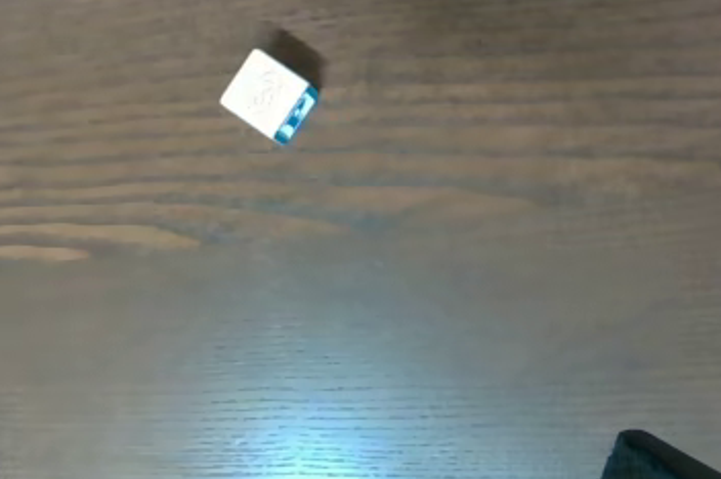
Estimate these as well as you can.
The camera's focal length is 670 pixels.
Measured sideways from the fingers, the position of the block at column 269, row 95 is 0.9 centimeters left.
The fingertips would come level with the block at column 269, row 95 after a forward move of 22.2 centimeters.
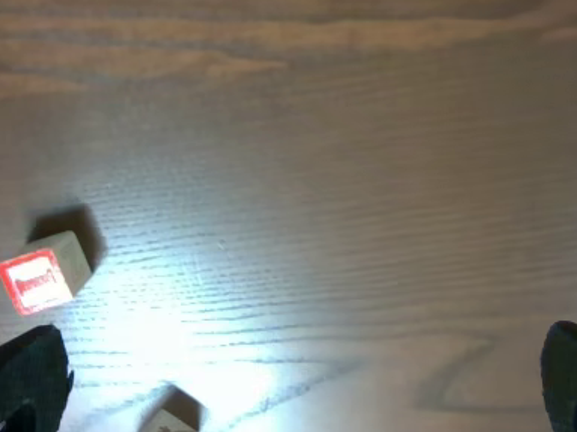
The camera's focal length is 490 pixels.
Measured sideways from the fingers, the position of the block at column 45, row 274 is 12.7 centimeters left.
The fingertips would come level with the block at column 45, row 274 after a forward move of 13.1 centimeters.
